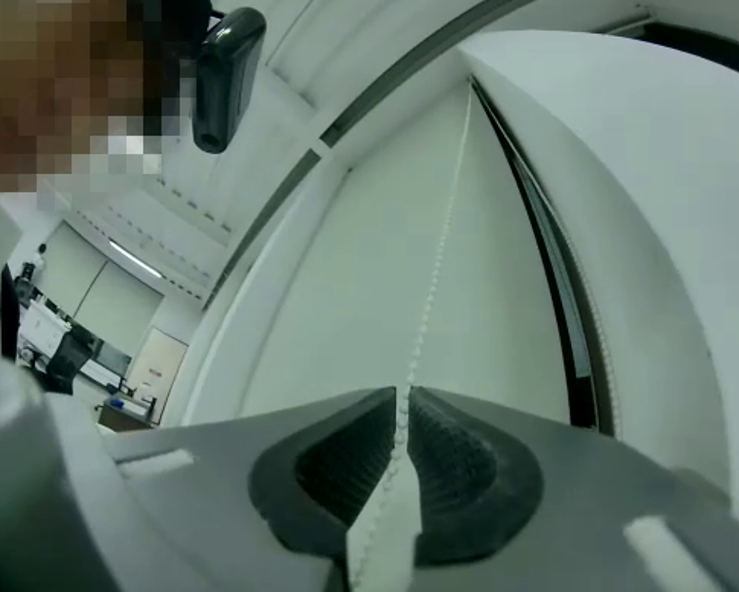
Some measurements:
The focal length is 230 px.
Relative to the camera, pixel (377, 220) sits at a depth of 0.502 m.
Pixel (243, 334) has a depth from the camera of 0.628 m.
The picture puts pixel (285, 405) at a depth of 0.406 m.
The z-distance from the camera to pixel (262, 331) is 0.670 m.
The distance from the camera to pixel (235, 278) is 2.201 m.
